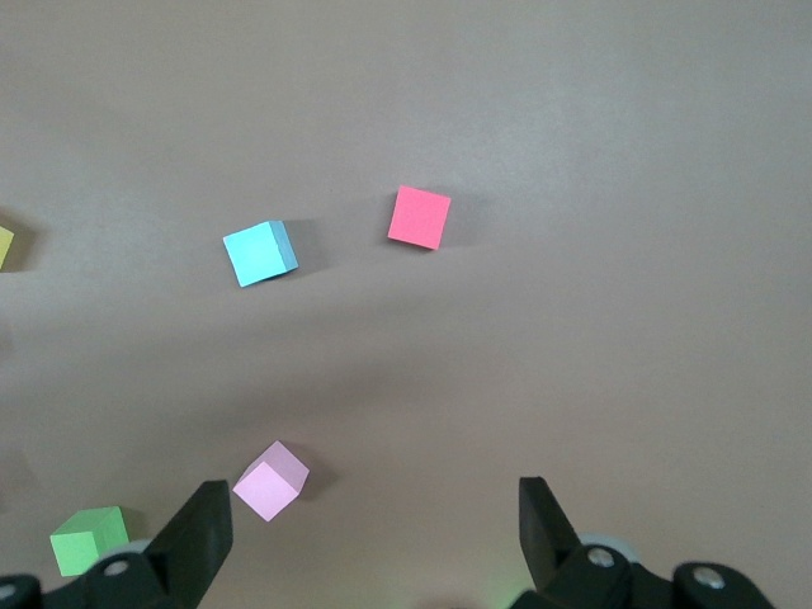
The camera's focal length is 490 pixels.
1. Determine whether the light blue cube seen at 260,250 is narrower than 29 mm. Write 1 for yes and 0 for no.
0
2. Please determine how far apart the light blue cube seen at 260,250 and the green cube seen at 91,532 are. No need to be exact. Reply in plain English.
Roughly 436 mm.
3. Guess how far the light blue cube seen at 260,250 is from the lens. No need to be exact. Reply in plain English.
I'd estimate 563 mm.
